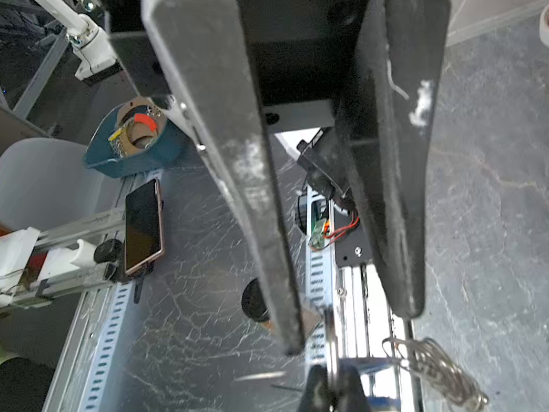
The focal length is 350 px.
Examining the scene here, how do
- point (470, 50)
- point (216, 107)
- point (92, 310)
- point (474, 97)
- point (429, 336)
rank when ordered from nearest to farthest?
point (216, 107) → point (429, 336) → point (474, 97) → point (470, 50) → point (92, 310)

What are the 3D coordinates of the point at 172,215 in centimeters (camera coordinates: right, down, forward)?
(-18.0, 1.3, 70.0)

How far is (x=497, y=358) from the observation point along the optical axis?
1.103 feet

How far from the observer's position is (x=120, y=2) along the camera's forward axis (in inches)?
4.00

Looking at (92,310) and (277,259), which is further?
(92,310)

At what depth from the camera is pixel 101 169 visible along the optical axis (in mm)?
817

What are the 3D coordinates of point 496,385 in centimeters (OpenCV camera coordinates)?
(22.0, 16.7, 32.8)

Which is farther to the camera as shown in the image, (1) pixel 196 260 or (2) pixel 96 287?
(2) pixel 96 287

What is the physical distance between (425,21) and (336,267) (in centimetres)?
41.4

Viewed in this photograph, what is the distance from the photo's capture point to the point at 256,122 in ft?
0.27

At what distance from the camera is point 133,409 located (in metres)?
0.55

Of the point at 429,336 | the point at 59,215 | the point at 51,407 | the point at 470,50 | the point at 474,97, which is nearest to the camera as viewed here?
the point at 429,336

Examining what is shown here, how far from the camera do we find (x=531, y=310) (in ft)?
1.10

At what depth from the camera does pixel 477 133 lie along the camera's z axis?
446mm

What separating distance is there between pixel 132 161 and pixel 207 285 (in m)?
0.33

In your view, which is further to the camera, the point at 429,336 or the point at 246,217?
the point at 429,336

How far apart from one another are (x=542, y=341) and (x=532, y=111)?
0.28 metres

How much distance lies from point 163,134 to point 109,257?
22.8cm

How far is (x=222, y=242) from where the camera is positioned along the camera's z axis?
60.5cm

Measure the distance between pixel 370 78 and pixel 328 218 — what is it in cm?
42.6

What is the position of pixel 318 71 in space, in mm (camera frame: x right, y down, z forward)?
(16, -45, 121)

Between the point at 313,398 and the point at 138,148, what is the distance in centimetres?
81.0

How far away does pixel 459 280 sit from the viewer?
38.5 centimetres
